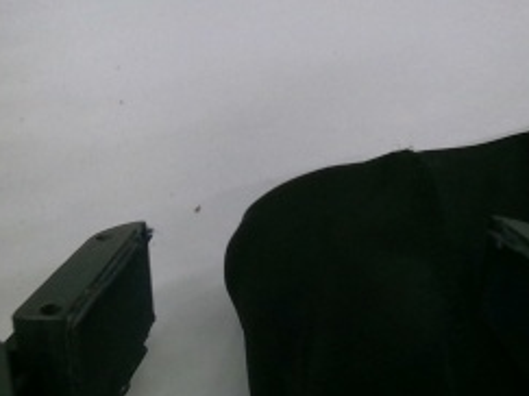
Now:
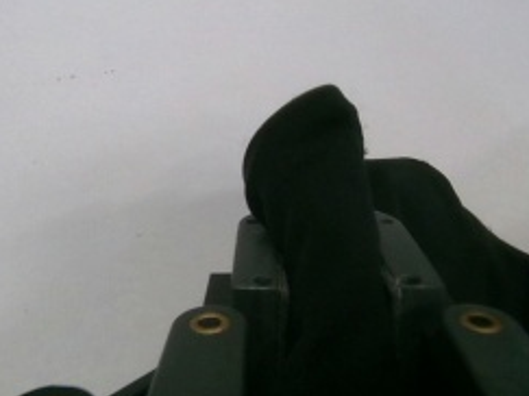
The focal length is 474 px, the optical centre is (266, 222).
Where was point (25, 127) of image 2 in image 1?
[322, 14]
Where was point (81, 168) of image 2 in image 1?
[386, 65]
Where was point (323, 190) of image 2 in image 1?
moved
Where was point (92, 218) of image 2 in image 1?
[401, 122]
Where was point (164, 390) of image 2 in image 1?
on the gripper
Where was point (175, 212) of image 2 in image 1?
[498, 129]
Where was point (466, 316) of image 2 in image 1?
on the gripper
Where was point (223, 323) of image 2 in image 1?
on the gripper
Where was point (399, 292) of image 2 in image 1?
on the gripper
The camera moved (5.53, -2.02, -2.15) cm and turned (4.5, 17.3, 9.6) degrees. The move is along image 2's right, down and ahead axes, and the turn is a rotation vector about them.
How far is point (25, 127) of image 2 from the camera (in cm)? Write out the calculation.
Match in image 1: (322, 14)
Lens distortion: small
With the camera's turn undone = (322, 14) rotated by (-4.5, -17.3, -9.6) degrees = (146, 59)
Shift in x = 146 - 25 = 121 px
Pixels from centre = 146 - 266 = -120 px
Depth = (focal length * move right - pixels from centre * move ahead) / shift = (474 * 5.53 - (-120) * (-2.15)) / 121 = (2621.22 - 258) / 121 = 2363.22 / 121 = 19.5 cm
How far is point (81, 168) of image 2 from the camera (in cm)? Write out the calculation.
Match in image 1: (386, 65)
Lens distortion: small
With the camera's turn undone = (386, 65) rotated by (-4.5, -17.3, -9.6) degrees = (217, 103)
Shift in x = 217 - 81 = 136 px
Pixels from centre = 217 - 266 = -49 px
Depth = (focal length * move right - pixels from centre * move ahead) / shift = (474 * 5.53 - (-49) * (-2.15)) / 136 = (2621.22 - 105.35) / 136 = 2515.87 / 136 = 18.5 cm
